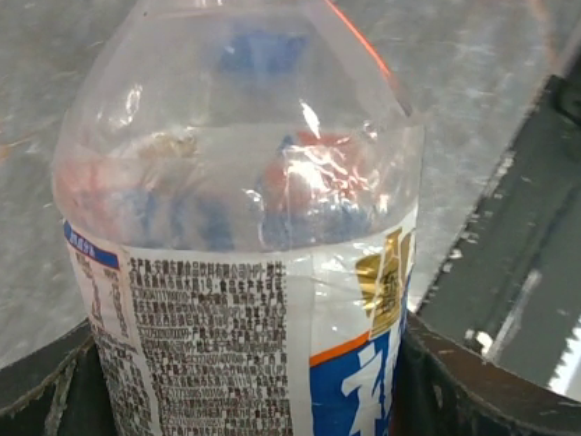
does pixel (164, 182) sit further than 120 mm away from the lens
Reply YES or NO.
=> NO
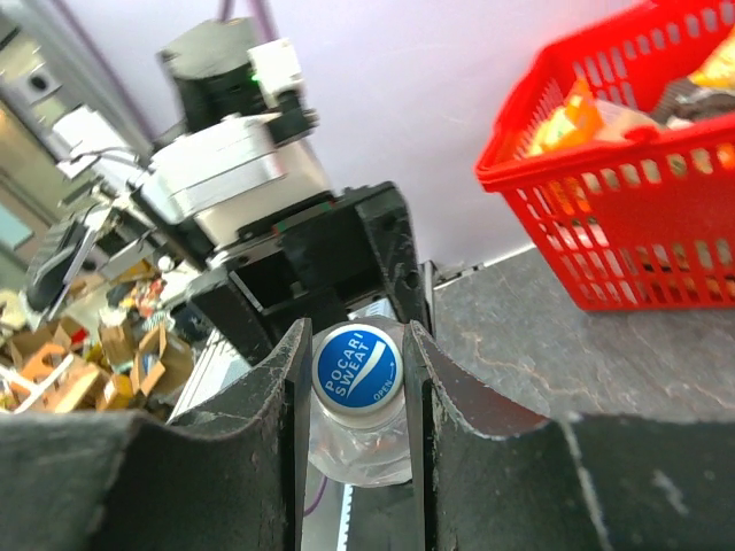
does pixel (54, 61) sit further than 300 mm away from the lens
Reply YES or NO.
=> YES
